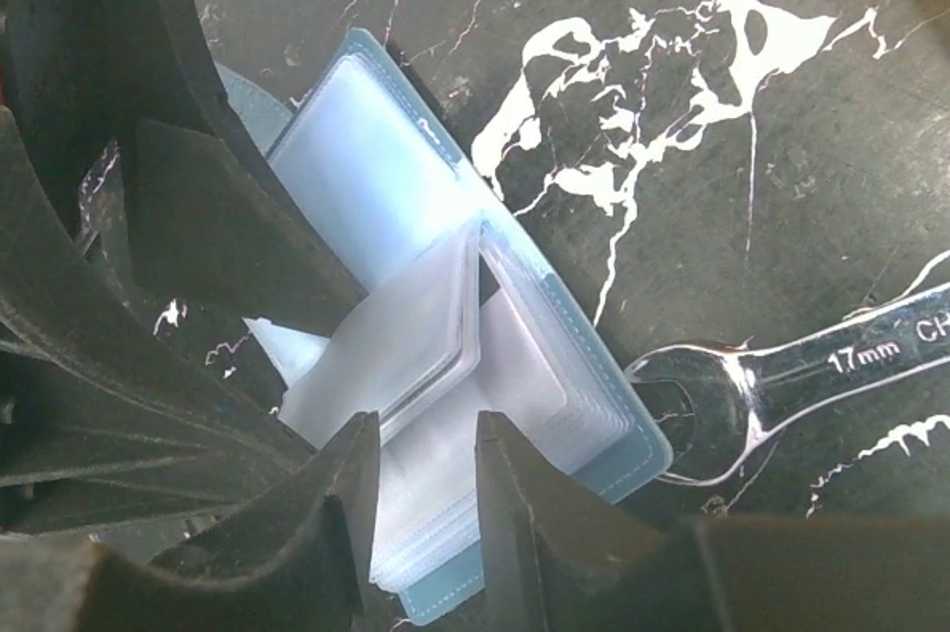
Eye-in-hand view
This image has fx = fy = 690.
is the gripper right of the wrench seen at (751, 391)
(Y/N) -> N
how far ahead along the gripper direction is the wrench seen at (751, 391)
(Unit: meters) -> 0.009
